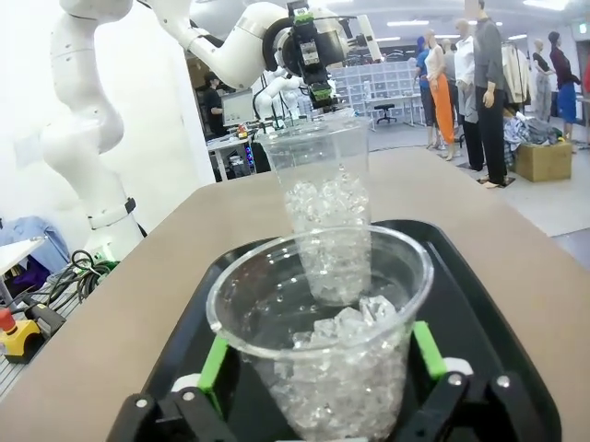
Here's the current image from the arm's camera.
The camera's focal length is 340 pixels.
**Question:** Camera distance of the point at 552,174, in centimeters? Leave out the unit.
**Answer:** 262.6

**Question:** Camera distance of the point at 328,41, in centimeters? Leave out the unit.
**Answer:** 41.6

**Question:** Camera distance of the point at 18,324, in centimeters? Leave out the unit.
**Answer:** 49.9

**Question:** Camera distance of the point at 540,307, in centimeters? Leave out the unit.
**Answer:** 19.6

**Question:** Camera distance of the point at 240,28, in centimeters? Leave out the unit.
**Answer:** 52.4

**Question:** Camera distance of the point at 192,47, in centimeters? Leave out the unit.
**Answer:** 55.6

